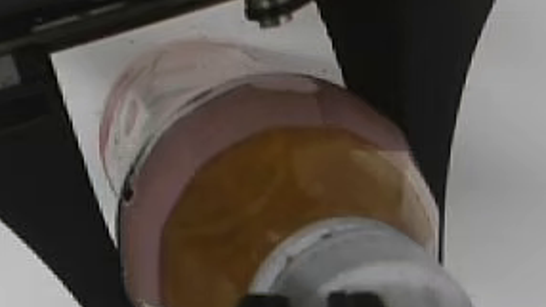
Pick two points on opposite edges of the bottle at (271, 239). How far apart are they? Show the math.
True size: about 5.4 cm
Edges: (125, 280), (430, 195)
Size in the image = sqrt((430 - 125)^2 + (280 - 195)^2) = 317 px
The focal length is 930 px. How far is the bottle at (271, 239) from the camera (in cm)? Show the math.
Depth = focal length * true size / size in the image = 930 * 5.4 / 317 = 15.8 cm
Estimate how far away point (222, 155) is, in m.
0.15
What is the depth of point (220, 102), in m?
0.16
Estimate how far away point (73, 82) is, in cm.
30.5
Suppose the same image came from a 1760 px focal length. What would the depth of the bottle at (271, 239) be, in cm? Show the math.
Depth = focal length * true size / size in the image = 1760 * 5.4 / 317 = 30.0 cm
